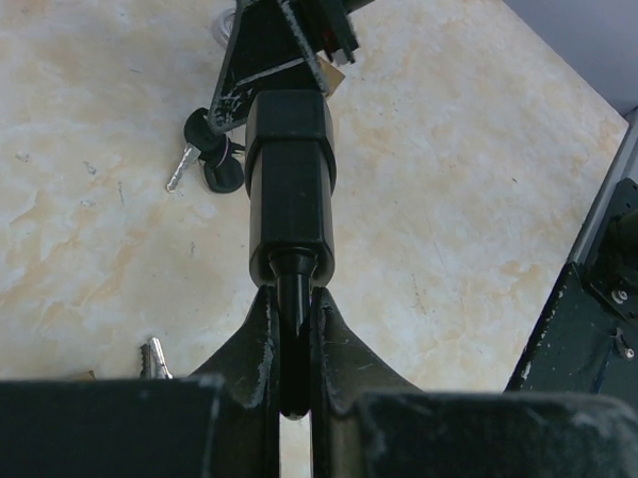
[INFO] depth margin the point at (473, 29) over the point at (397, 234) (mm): 198
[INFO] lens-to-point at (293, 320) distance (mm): 115
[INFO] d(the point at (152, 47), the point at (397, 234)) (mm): 239
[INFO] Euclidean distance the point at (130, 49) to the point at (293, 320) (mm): 305
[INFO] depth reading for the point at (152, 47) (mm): 346
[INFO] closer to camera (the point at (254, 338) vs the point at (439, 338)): point at (254, 338)
